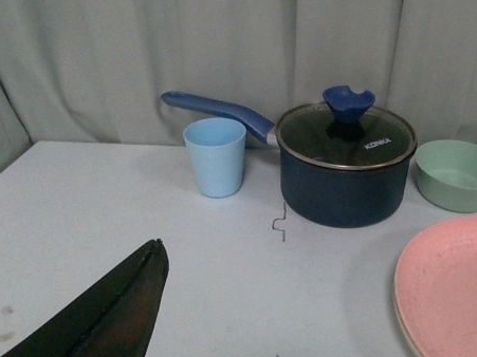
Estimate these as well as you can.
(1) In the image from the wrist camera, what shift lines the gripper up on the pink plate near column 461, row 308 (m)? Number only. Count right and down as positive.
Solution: [0.148, 0.247]
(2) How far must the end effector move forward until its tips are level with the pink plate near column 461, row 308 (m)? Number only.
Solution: 0.187
